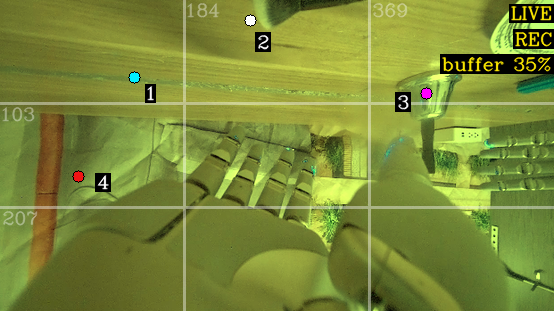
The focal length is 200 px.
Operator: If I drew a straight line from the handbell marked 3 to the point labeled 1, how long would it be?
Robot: Roughly 394 mm.
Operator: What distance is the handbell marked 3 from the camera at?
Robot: Close to 270 mm.
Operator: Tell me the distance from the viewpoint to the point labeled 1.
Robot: Roughly 268 mm from the viewpoint.
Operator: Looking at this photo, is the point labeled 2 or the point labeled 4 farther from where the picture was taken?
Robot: Probably the point labeled 4.
